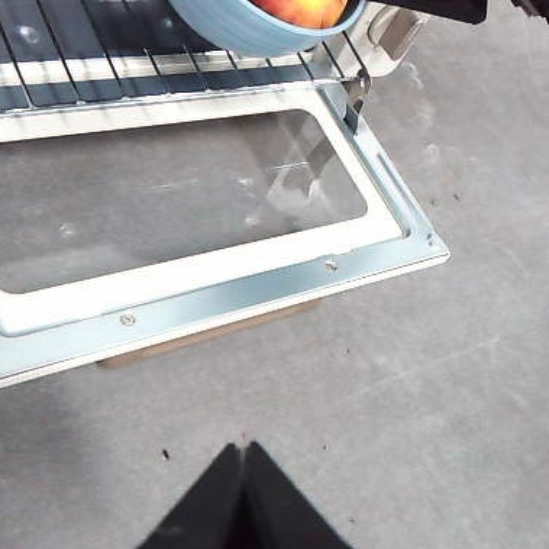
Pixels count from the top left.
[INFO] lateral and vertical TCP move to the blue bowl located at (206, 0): Left: 1.9 centimeters, then up: 9.5 centimeters.
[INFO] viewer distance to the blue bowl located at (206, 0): 31.2 centimeters.
